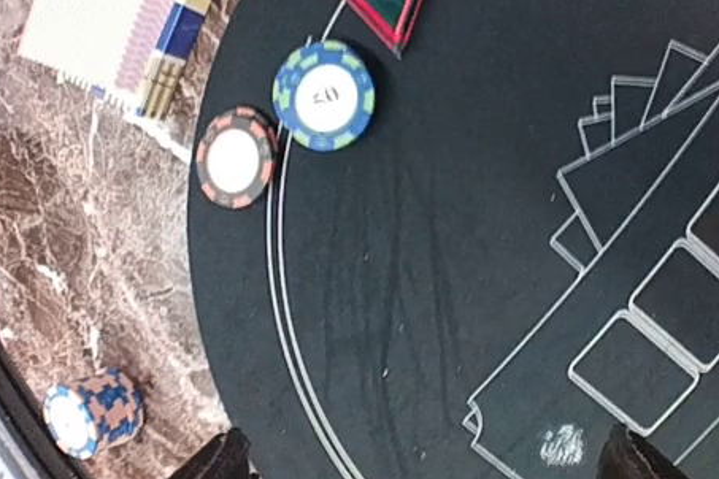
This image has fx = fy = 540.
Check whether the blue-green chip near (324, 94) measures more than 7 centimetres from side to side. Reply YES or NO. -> NO.
